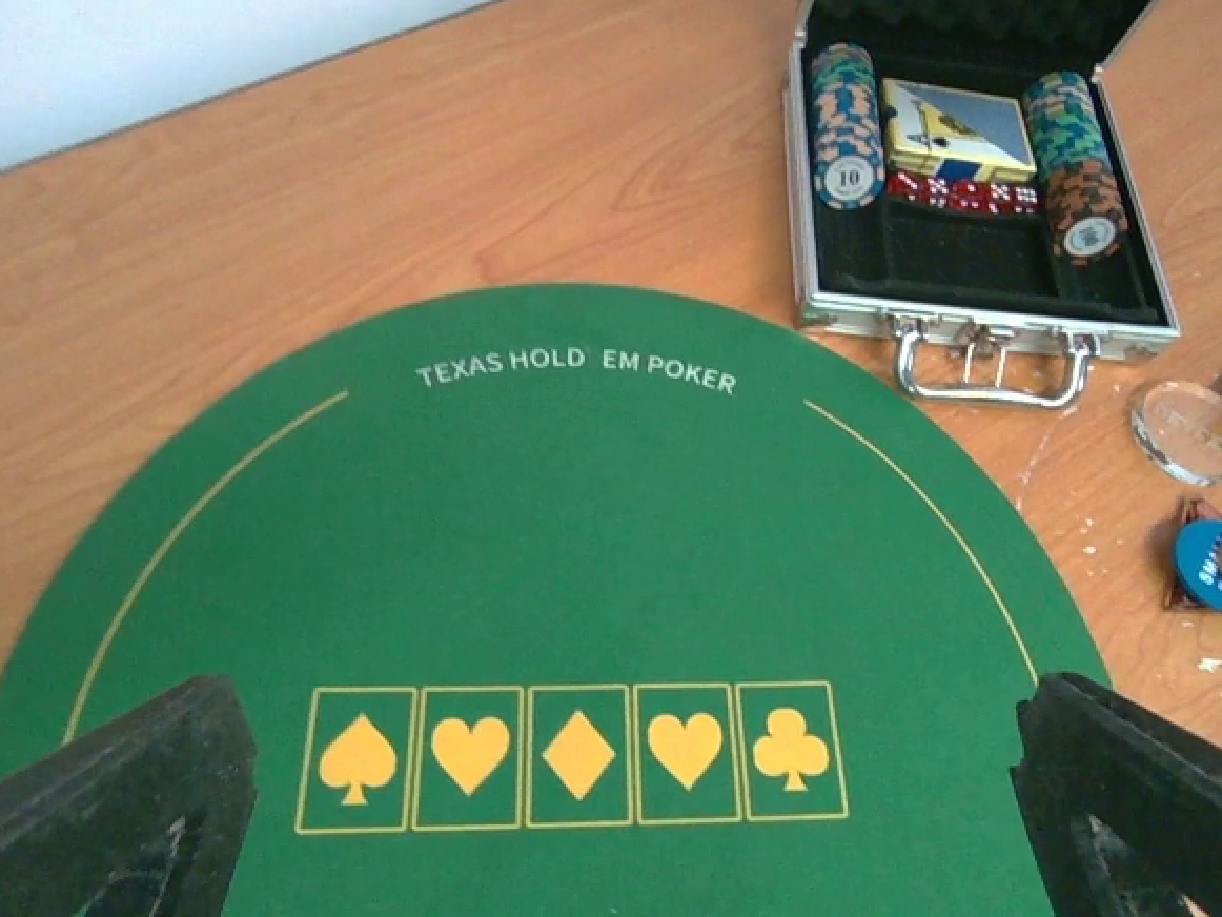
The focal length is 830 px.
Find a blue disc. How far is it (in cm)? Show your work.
Position in the image: (1202, 537)
Edge pixels: (1197, 520), (1219, 610)
Size in pixels = sqrt((1219 - 1197)**2 + (610 - 520)**2) = 93 px
Physical size ~ 4.4 cm
Distance from the camera = focal length * physical size / size in pixels = 830 * 4.4 / 93 = 39.3 cm
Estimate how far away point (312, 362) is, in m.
0.421
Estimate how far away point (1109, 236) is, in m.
0.475
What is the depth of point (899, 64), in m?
0.517
